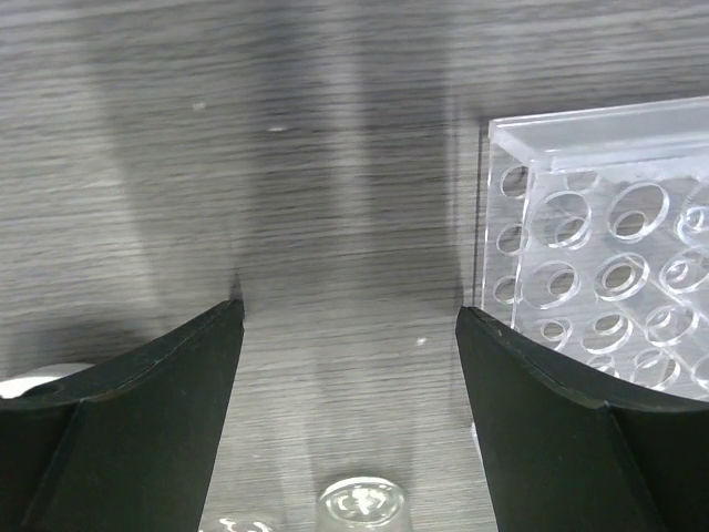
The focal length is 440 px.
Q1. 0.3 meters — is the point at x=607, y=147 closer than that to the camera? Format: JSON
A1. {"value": true}

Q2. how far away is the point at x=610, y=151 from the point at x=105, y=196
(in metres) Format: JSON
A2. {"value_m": 0.152}

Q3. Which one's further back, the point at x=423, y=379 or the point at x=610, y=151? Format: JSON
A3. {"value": "point at x=423, y=379"}

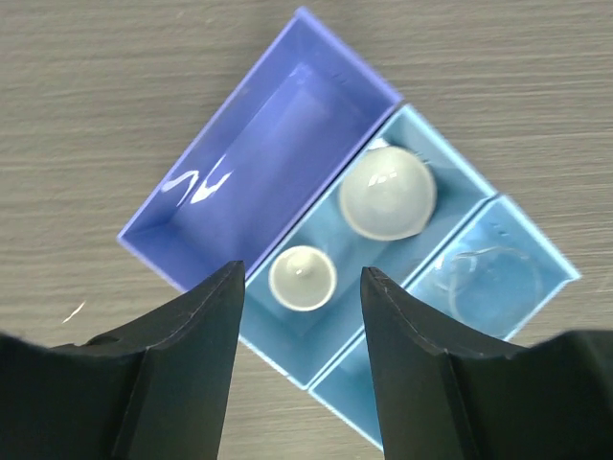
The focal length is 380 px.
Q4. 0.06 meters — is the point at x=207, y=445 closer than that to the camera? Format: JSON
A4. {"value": false}

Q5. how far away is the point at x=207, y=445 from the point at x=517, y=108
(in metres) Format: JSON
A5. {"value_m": 0.299}

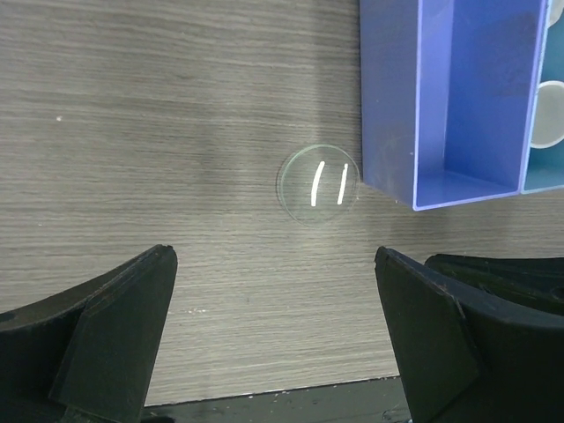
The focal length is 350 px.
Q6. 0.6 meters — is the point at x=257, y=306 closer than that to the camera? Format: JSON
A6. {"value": true}

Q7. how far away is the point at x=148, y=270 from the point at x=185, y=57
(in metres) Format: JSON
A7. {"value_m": 0.147}

